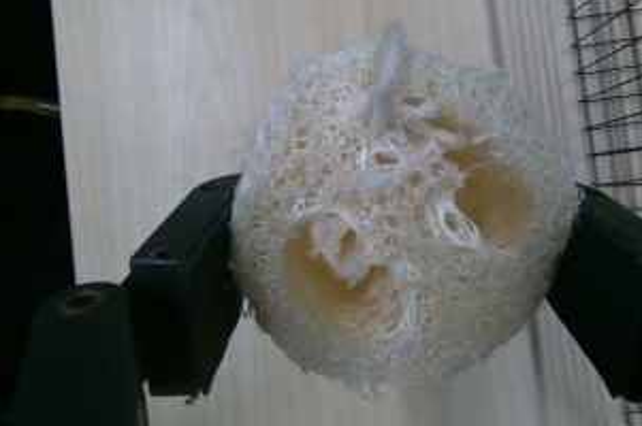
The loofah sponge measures 5.0 centimeters across.
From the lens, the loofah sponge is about 6.6 centimeters away.
